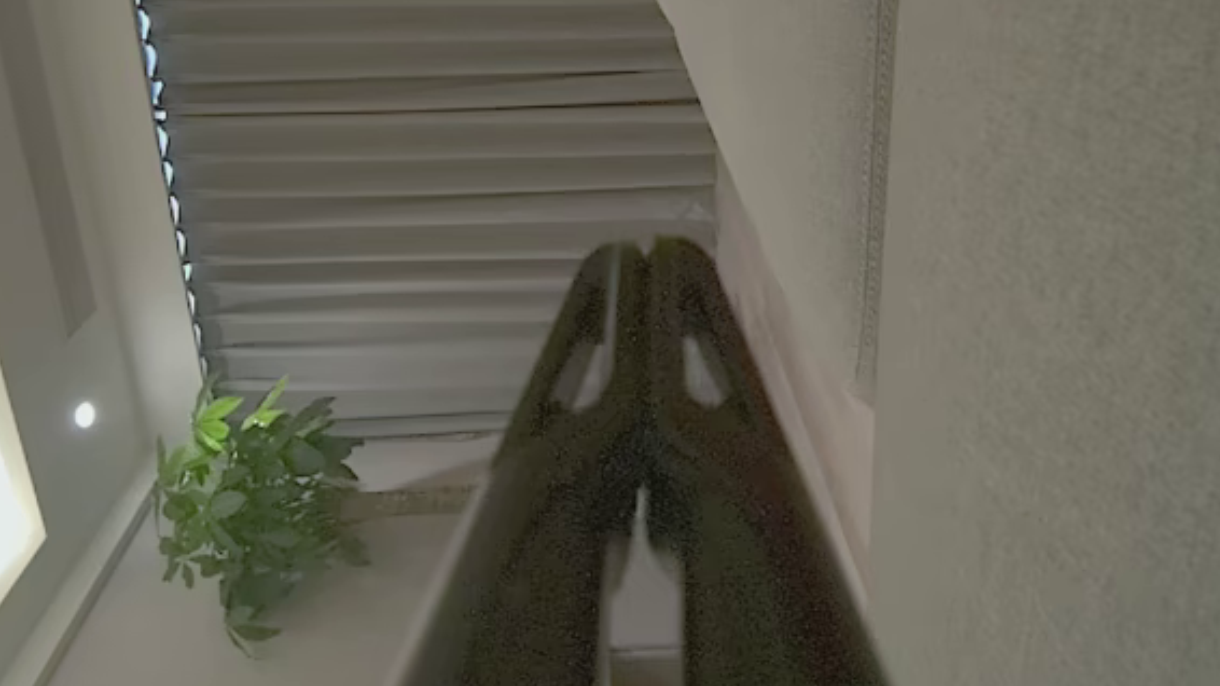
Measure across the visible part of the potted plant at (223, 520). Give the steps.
Physical size ~ 50.3 cm
Opposite edges: (157, 527), (342, 509)
Size in the image = sqrt((342 - 157)**2 + (527 - 509)**2) = 186 px
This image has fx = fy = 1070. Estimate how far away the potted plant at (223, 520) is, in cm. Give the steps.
Distance from the camera = focal length * physical size / size in the image = 1070 * 50.3 / 186 = 289.4 cm
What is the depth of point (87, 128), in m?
2.88
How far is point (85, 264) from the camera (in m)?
2.99
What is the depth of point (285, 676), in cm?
282.2
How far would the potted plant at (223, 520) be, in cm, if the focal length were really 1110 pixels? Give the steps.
Distance from the camera = focal length * physical size / size in the image = 1110 * 50.3 / 186 = 300.2 cm
